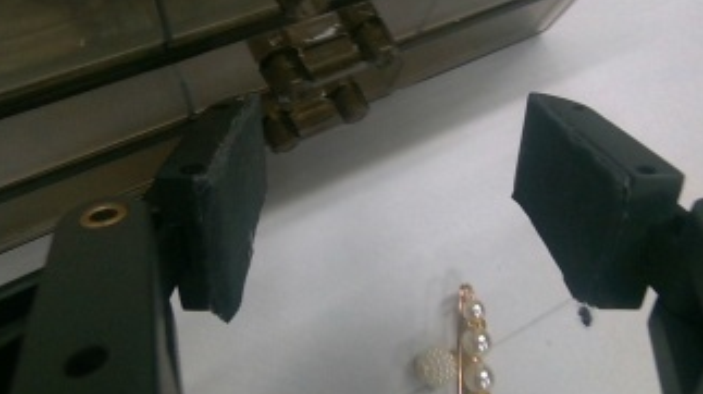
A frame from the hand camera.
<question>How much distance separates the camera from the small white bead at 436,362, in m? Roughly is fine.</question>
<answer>0.14 m.</answer>
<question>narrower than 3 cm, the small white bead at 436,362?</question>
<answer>Yes.</answer>
